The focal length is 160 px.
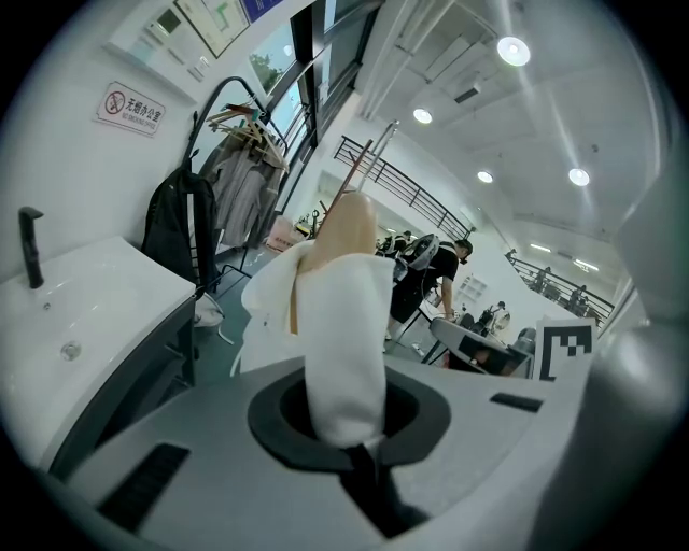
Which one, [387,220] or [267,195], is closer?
[267,195]

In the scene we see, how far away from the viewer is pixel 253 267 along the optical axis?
2231 mm

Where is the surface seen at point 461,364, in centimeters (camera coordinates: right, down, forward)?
(14.9, 11.7, 16.5)

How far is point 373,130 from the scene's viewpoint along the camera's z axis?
14.086 feet

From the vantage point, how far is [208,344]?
35.69 inches

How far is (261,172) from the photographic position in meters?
0.96

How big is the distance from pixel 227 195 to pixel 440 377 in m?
1.34

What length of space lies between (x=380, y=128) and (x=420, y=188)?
249.1 centimetres

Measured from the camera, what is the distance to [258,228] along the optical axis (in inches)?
44.99

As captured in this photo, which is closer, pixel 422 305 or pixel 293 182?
pixel 422 305

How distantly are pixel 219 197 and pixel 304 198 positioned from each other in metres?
3.56

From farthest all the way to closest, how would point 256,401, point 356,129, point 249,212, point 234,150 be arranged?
1. point 356,129
2. point 249,212
3. point 234,150
4. point 256,401

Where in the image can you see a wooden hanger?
(352,225)

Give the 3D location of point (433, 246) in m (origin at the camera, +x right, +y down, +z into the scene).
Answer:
(0.902, -0.260, 1.519)

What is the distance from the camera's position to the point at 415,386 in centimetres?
6.1

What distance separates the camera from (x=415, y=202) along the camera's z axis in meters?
5.35

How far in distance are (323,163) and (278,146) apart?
378.3 cm

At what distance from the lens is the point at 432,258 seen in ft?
5.10
